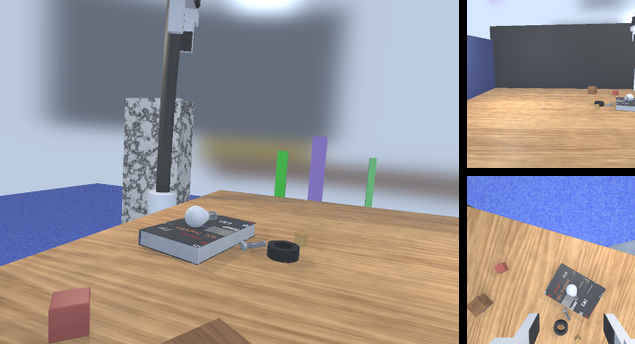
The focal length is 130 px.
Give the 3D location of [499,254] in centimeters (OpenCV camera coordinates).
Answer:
(-19.5, -2.2, 53.8)

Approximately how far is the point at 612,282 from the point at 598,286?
0.213 ft

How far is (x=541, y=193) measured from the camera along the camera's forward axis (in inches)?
51.38

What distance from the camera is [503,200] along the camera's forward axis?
53.77 inches

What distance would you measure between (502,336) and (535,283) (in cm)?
24.8

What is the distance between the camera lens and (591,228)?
4.073 feet

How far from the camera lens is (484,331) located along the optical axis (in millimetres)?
560

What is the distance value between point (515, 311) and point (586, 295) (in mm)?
283

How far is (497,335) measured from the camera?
0.552 meters

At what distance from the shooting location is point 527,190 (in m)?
1.324

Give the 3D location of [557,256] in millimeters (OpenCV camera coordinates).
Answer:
(28, -15, 503)

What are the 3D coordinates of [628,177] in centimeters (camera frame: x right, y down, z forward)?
(73.9, -78.6, 116.7)

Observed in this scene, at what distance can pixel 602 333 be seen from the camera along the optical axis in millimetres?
487

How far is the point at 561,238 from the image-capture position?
1.634 ft

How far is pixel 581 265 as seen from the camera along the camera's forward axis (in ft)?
1.606
